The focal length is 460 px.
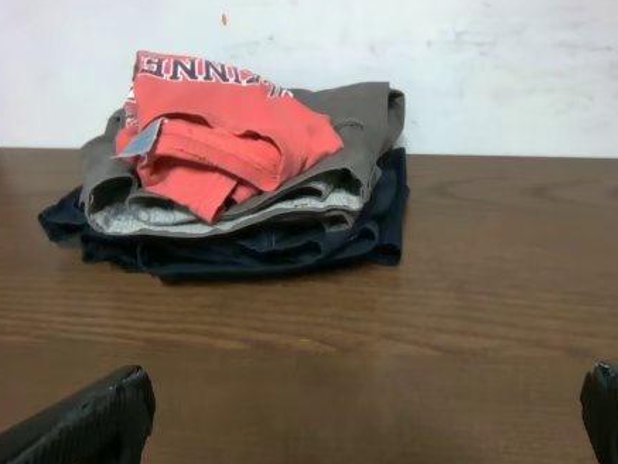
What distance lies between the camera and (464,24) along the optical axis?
0.508 m

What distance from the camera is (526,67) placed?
0.518 m

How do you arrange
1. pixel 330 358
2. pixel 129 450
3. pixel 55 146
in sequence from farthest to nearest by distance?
pixel 55 146
pixel 330 358
pixel 129 450

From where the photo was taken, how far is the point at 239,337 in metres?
0.346

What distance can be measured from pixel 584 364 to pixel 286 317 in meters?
0.216

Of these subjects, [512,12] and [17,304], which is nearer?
[17,304]

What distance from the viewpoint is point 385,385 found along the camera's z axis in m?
0.296

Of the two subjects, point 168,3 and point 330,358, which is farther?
point 168,3

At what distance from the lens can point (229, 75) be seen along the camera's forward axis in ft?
1.407

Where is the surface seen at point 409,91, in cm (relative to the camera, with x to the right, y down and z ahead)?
(12.6, -17.5, 55.8)

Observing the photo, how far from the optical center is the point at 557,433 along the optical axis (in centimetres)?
25.4

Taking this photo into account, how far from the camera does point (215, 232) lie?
353mm

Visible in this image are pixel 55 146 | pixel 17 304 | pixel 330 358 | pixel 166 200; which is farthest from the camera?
pixel 55 146

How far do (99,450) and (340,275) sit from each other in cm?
31.9

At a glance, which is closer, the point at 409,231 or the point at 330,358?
the point at 330,358

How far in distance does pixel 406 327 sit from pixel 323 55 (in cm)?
36.3

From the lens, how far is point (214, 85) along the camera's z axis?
0.407 m

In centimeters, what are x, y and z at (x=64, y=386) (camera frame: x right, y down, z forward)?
(-15.8, 10.1, 32.3)

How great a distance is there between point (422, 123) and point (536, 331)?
13.19 inches

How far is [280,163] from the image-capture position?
35.4 centimetres

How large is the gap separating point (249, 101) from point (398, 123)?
177 millimetres

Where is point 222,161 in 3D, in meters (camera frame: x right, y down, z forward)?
(-0.062, -0.052, 0.348)

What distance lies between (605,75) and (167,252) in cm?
52.5
